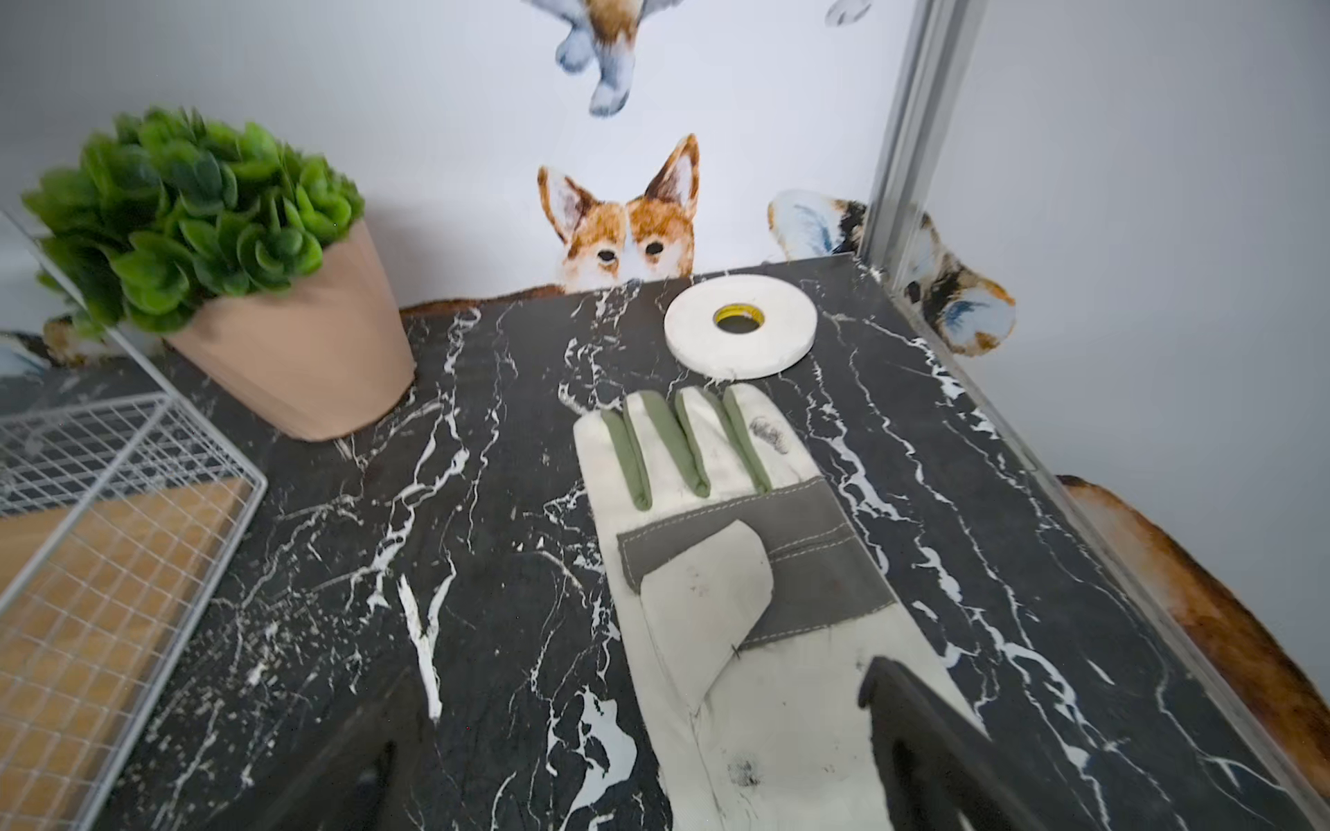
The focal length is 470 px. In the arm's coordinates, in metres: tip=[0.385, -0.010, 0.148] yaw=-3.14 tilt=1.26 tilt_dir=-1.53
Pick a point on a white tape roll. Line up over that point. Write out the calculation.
White tape roll: pixel (736, 298)
Spot straight below the gripper: (683, 805)
Error right in the image: about 0.063 m
Error up in the image: about 0.323 m
Image right, in the arm's axes = (cos(yaw), sin(yaw)) = (cos(-3.14), sin(-3.14)) = (-1.000, -0.002)
Image up, in the arm's axes = (-sin(yaw), cos(yaw)) = (0.002, -1.000)
Move = error right * image right + error up * image up = 0.063 * (-1.000, -0.002) + 0.323 * (0.002, -1.000) = (-0.062, -0.323) m
Goal = tip + move = (0.385, -0.010) + (-0.062, -0.323) = (0.323, -0.333) m
Distance to move = sqrt((-0.062)^2 + (-0.323)^2) = 0.329 m
Lined up already (within 0.02 m)? 0.329 >= 0.02, so no
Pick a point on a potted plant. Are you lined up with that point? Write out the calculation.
Potted plant: pixel (210, 240)
Spot straight below the gripper: (683, 805)
Error right in the image: about -0.216 m
Error up in the image: about 0.188 m
Image right, in the arm's axes = (cos(yaw), sin(yaw)) = (cos(-3.14), sin(-3.14)) = (-1.000, -0.002)
Image up, in the arm's axes = (-sin(yaw), cos(yaw)) = (0.002, -1.000)
Move = error right * image right + error up * image up = -0.216 * (-1.000, -0.002) + 0.188 * (0.002, -1.000) = (0.216, -0.188) m
Goal = tip + move = (0.385, -0.010) + (0.216, -0.188) = (0.601, -0.198) m
Distance to move = sqrt(0.216^2 + (-0.188)^2) = 0.286 m
Lined up (within 0.02 m)? 0.286 >= 0.02, so no
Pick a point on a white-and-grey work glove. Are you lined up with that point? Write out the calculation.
White-and-grey work glove: pixel (759, 613)
Spot straight below the gripper: (683, 805)
Error right in the image: about 0.041 m
Error up in the image: about 0.069 m
Image right, in the arm's axes = (cos(yaw), sin(yaw)) = (cos(-3.14), sin(-3.14)) = (-1.000, -0.002)
Image up, in the arm's axes = (-sin(yaw), cos(yaw)) = (0.002, -1.000)
Move = error right * image right + error up * image up = 0.041 * (-1.000, -0.002) + 0.069 * (0.002, -1.000) = (-0.041, -0.069) m
Goal = tip + move = (0.385, -0.010) + (-0.041, -0.069) = (0.344, -0.079) m
Distance to move = sqrt((-0.041)^2 + (-0.069)^2) = 0.080 m
Lined up (within 0.02 m)? 0.080 >= 0.02, so no
